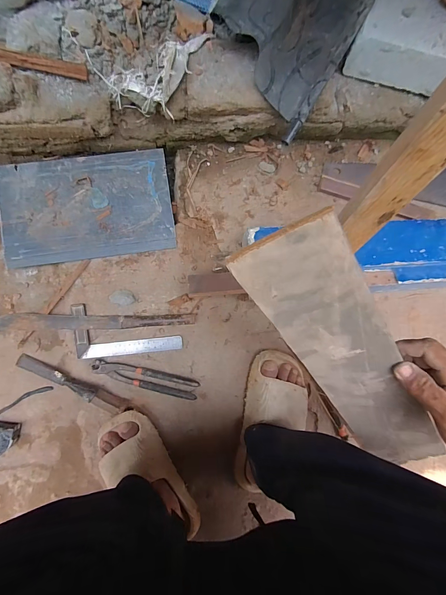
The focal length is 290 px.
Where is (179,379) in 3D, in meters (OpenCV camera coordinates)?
(-0.089, 0.167, 0.579)

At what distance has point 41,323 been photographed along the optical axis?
1.895ft

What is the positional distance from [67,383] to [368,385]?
54.2cm

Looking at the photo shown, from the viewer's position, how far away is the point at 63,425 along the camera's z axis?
23.20 inches

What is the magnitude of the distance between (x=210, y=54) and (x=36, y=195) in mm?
419

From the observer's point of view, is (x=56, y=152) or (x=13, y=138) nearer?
(x=13, y=138)

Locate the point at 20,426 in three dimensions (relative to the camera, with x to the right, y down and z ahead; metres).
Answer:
(-0.422, 0.268, 0.572)

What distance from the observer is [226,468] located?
0.616 metres

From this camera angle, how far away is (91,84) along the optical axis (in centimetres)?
47.2

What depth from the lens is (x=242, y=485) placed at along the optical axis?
0.602 meters

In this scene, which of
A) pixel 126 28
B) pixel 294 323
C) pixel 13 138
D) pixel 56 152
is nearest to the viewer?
pixel 294 323

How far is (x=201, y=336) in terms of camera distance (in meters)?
0.612

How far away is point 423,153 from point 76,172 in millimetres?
596

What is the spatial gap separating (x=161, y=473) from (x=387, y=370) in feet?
1.482

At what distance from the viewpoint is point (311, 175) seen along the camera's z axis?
647mm

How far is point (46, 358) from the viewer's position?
587mm

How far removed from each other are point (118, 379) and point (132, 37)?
0.605 meters

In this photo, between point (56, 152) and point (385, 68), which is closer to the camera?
point (385, 68)

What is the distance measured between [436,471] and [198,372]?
2.009ft

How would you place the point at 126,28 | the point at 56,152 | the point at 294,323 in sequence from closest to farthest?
the point at 294,323, the point at 126,28, the point at 56,152

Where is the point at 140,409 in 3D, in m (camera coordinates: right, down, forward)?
(-0.173, 0.232, 0.587)

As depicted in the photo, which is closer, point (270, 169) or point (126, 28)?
point (126, 28)

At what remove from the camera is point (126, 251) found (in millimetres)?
585
